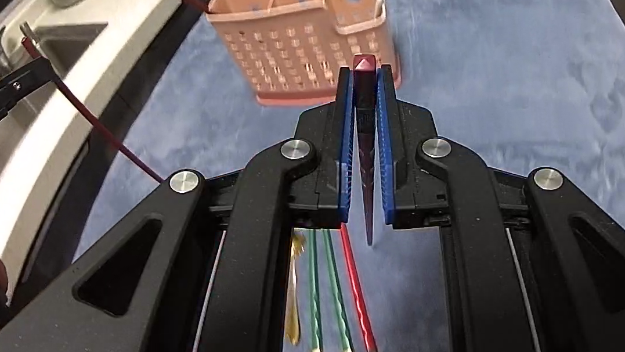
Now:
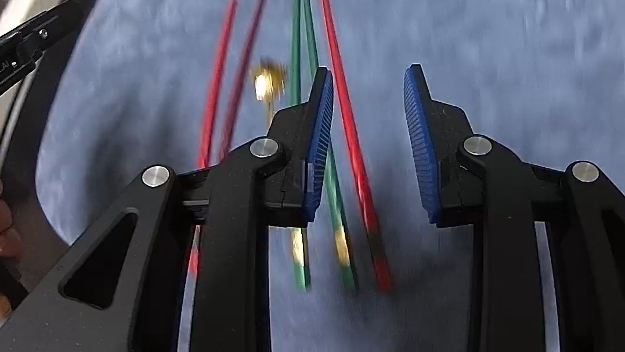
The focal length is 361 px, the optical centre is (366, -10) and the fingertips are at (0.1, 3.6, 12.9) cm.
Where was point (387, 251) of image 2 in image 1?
out of view
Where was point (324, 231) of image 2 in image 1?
[336, 349]
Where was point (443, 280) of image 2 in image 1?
out of view
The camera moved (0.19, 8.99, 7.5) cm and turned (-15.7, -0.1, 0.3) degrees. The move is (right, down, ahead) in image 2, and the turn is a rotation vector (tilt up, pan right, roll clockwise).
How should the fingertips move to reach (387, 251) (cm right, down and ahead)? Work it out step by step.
In image 1: out of view, so can't triangulate
Depth by eye ≈ 16.7 cm
Right of the camera ≈ 1.2 cm
Down from the camera ≈ 15.0 cm
Offset = (right, down, depth) - fingertips = (1.2, 15.0, 16.7) - (0.1, 3.6, 12.9) = (1.1, 11.4, 3.8) cm
If I closed now, would that point be between the fingertips? no
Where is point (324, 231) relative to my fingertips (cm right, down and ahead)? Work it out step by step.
In image 1: (336, 349)
Lens distortion: too large to triangulate
Depth by eye ≈ 18.1 cm
Right of the camera ≈ -2.5 cm
Down from the camera ≈ 14.5 cm
Offset = (right, down, depth) - fingertips = (-2.5, 14.5, 18.1) - (0.1, 3.6, 12.9) = (-2.6, 10.9, 5.2) cm
If I closed now, would that point be between the fingertips? no
